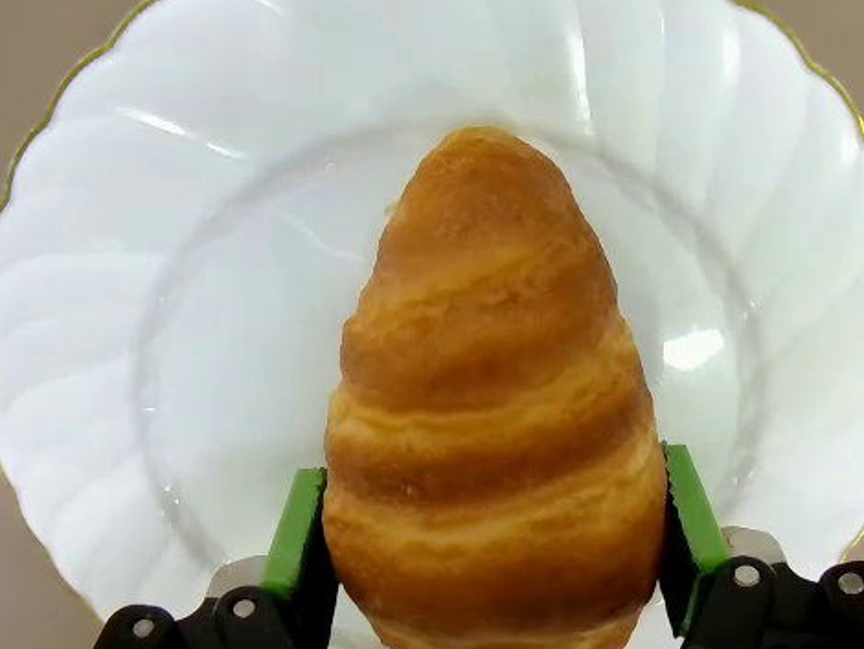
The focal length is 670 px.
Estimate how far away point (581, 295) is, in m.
0.101
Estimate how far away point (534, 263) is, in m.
0.099
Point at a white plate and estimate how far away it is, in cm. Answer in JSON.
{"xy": [210, 173], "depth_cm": 11.9}
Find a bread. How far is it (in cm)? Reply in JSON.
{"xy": [497, 504], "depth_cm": 9.9}
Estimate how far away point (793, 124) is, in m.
0.114
